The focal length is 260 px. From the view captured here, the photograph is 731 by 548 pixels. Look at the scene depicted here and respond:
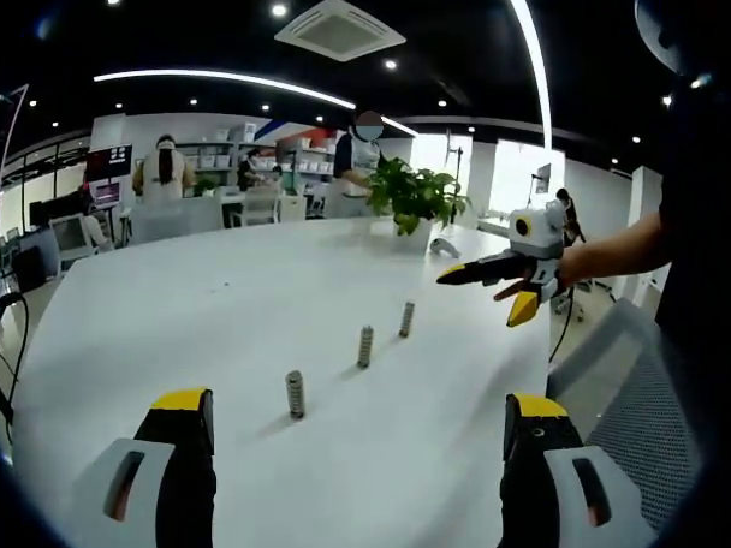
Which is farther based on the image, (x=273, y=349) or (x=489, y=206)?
(x=489, y=206)

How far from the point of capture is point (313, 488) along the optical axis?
0.476 ft

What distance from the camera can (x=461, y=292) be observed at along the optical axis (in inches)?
22.71

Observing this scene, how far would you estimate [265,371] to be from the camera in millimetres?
272

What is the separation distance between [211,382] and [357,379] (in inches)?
6.91

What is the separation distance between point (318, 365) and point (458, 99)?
4.993 m

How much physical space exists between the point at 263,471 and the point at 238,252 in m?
0.663

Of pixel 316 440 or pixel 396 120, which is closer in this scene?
pixel 316 440

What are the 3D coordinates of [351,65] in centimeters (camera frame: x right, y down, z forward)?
(-21.9, -326.3, 297.8)

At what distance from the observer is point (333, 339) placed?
1.171 feet

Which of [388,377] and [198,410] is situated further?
[388,377]

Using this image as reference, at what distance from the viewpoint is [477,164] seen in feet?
15.009

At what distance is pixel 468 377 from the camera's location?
0.963ft

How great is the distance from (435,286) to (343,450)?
47.1 cm

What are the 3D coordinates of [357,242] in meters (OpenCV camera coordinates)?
(-0.030, -0.120, 0.952)

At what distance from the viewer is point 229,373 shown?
10.08 inches

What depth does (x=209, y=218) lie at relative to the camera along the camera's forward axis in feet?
3.368

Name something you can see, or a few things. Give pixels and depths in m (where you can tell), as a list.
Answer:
- leafy potted plant (416, 196): 0.867 m
- square ceiling vent (338, 30)
